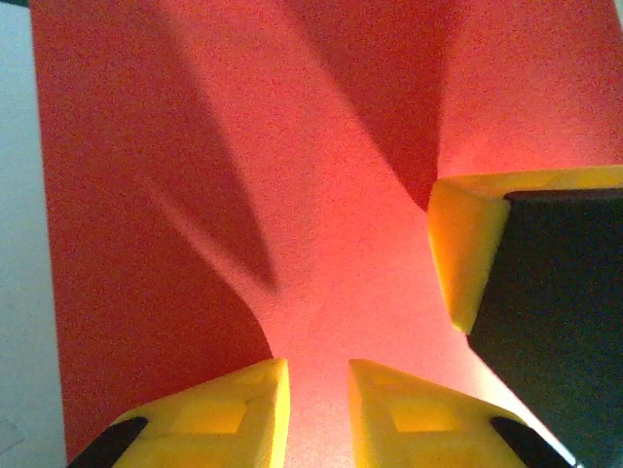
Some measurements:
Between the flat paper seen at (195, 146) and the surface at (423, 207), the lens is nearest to the flat paper seen at (195, 146).
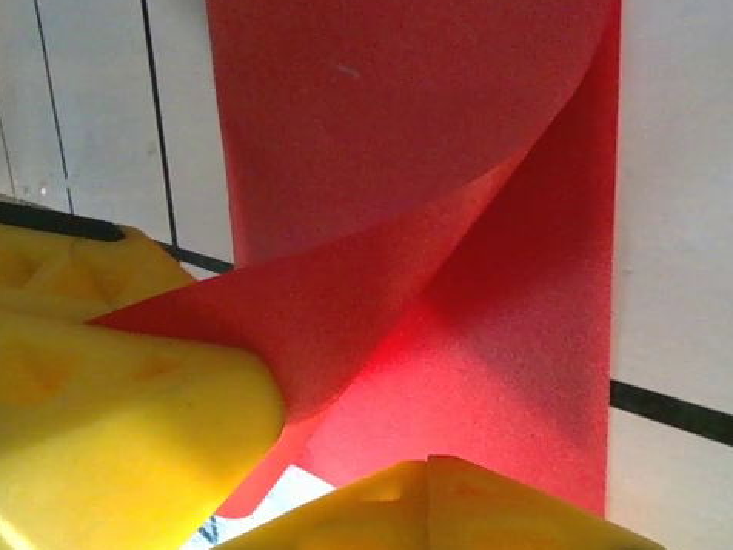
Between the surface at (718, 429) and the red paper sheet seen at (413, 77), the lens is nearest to the surface at (718, 429).
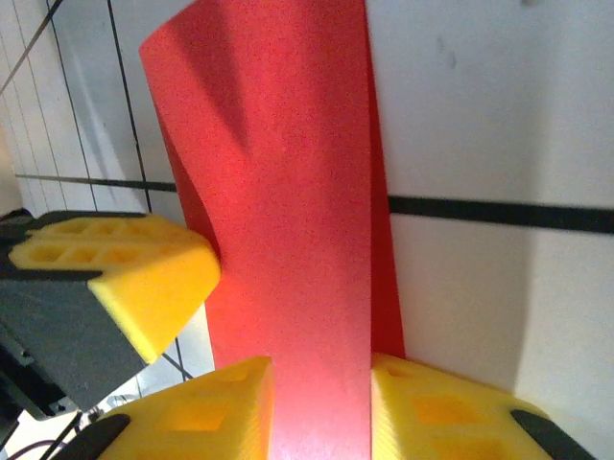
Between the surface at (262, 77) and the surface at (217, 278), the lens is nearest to the surface at (262, 77).
